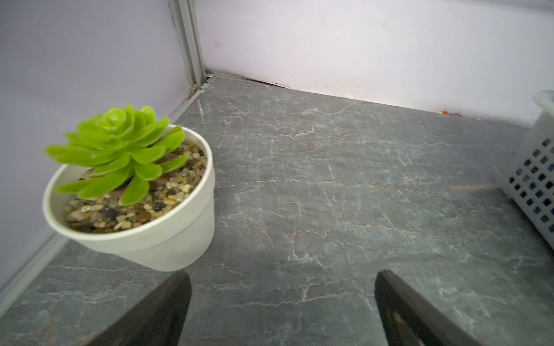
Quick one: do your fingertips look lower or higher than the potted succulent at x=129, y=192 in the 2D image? lower
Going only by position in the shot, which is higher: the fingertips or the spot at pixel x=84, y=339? the fingertips
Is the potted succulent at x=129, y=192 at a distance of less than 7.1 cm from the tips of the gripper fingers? no
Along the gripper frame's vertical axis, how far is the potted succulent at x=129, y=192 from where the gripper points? up 2.7 cm
